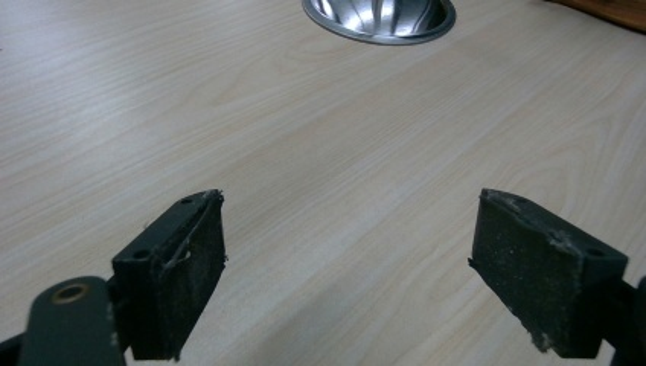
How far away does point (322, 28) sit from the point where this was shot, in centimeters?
29.1
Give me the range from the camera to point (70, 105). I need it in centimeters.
21.0
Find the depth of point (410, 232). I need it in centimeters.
17.4
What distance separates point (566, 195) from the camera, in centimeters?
19.6
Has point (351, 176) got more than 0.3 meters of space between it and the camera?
No.
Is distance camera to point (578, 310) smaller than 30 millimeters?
No.
